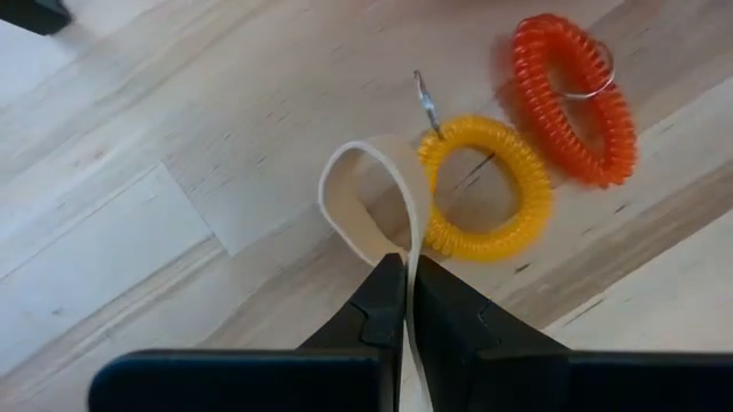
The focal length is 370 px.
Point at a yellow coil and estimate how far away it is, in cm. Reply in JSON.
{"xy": [474, 132], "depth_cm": 12.9}
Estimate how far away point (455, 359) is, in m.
0.06
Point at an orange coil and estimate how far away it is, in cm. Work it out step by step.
Position in the image: (551, 41)
Edges: (530, 121), (611, 83)
Size in the image = √((611 − 530)² + (121 − 83)²) = 89 px
Actual size ≈ 3.0 cm
Depth = focal length × actual size / size in the image = 370 × 3.0 / 89 = 12.5 cm
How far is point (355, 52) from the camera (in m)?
0.13
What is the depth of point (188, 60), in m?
0.13
